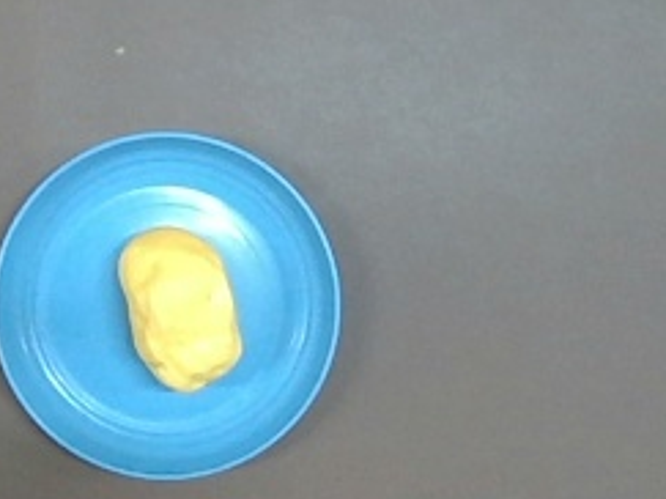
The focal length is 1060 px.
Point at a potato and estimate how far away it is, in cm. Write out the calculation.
Location: (179, 308)
Edges: (165, 229), (197, 388)
Size in the image = √((197 − 165)² + (388 − 229)²) = 162 px
Real size ≈ 9.0 cm
Depth = focal length × real size ÷ size in the image = 1060 × 9.0 ÷ 162 = 58.9 cm
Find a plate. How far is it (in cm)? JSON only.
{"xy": [272, 407], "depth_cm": 62.0}
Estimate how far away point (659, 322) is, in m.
0.628
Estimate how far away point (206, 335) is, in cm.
57.6
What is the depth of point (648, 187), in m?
0.620
